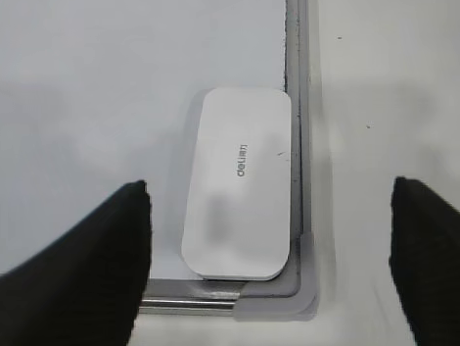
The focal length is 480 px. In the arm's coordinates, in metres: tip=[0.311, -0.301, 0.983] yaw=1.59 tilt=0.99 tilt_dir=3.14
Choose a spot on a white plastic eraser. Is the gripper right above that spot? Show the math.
White plastic eraser: at (236, 235)
Spot straight below the gripper: (254, 325)
Gap right in the image ≈ -0.011 m
Gap up in the image ≈ 0.041 m
Image right, in the arm's axes = (cos(yaw), sin(yaw)) = (cos(1.59), sin(1.59)) = (-0.019, 1.000)
Image up, in the arm's axes = (-sin(yaw), cos(yaw)) = (-1.000, -0.019)
Move = gap right × image right + gap up × image up = -0.011 × (-0.019, 1.000) + 0.041 × (-1.000, -0.019) = (-0.041, -0.012) m
New position = tip + move = (0.311, -0.301) + (-0.041, -0.012) = (0.270, -0.313) m
Length of the move = √((-0.041)² + (-0.012)²) = 0.043 m
Lined up (within 0.02 m)? 0.043 ≥ 0.02, so no
